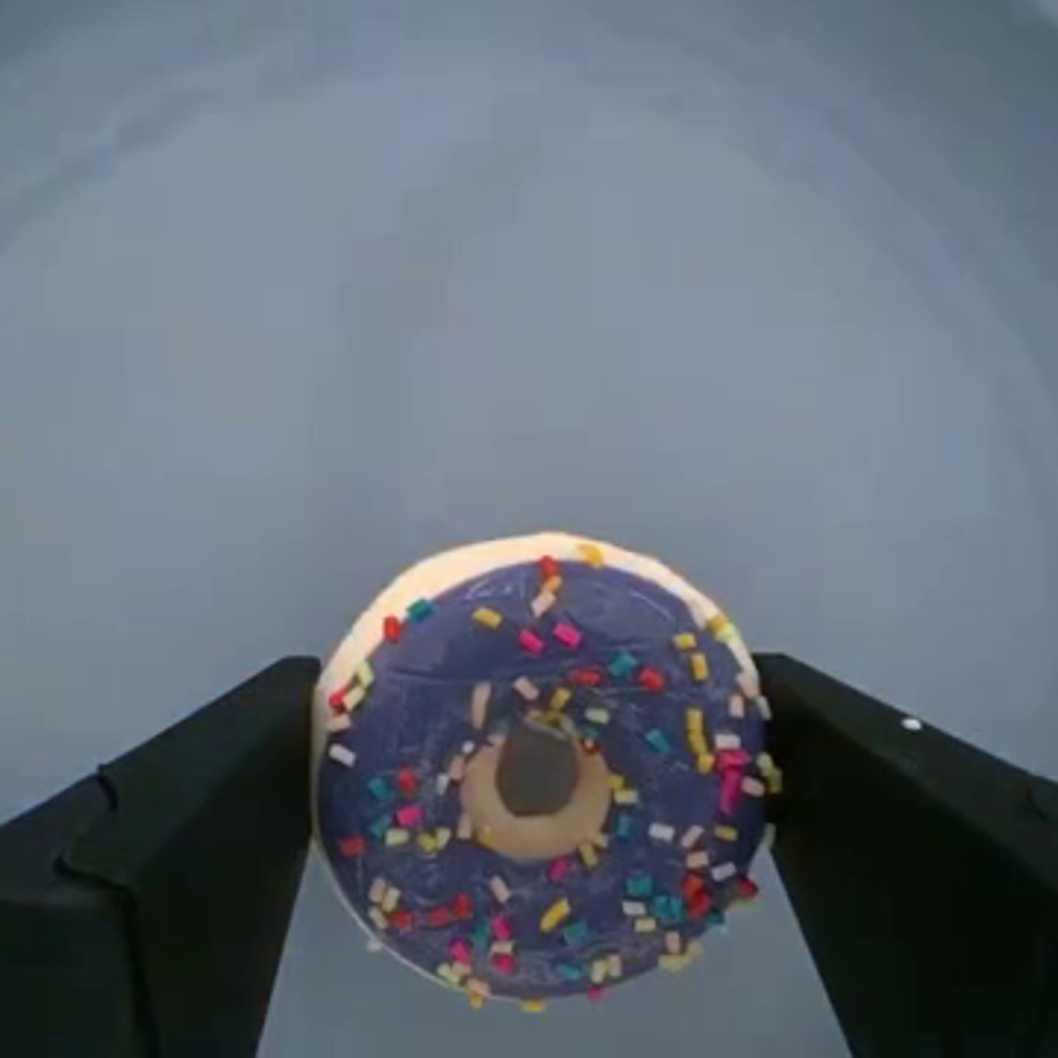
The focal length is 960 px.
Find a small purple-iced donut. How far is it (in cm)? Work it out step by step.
Location: (542, 771)
Edge pixels: (499, 542), (582, 990)
Apparent size = sqrt((582 - 499)^2 + (990 - 542)^2) = 456 px
True size: about 4.3 cm
Depth = focal length * true size / apparent size = 960 * 4.3 / 456 = 9.1 cm
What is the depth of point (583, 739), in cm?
9.1
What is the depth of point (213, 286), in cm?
11.4
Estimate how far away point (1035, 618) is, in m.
0.109
